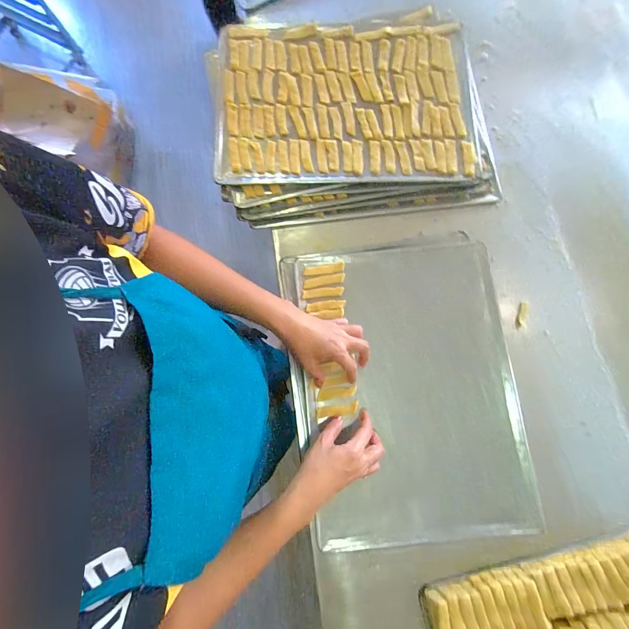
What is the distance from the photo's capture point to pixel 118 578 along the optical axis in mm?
177

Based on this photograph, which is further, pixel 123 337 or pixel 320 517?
pixel 320 517

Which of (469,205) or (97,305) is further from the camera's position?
(469,205)

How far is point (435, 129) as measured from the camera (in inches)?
22.61

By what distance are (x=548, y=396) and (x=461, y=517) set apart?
0.243 metres

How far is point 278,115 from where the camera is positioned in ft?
1.919

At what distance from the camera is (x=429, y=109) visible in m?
0.577

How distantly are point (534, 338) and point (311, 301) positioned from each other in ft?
1.240

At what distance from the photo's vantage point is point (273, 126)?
0.583 meters

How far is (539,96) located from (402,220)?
0.400 m

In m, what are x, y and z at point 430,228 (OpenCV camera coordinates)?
(0.207, -0.153, 0.582)

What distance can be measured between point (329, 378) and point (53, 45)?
2322 mm

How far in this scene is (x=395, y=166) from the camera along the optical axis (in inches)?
22.33

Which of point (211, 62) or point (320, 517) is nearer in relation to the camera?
point (320, 517)

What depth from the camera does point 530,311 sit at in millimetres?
545

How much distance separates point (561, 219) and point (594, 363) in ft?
0.869

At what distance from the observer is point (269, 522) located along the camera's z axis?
1.241 ft

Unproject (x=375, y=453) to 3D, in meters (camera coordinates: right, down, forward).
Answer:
(0.085, 0.193, 0.454)

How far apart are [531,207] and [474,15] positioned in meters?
0.416

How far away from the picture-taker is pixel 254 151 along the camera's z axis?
570 millimetres

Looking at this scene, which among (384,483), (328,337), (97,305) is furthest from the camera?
(384,483)

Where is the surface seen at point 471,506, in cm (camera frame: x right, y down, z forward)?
(23.9, 29.1, 49.6)

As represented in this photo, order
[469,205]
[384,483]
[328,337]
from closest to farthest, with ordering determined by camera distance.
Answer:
[328,337], [384,483], [469,205]
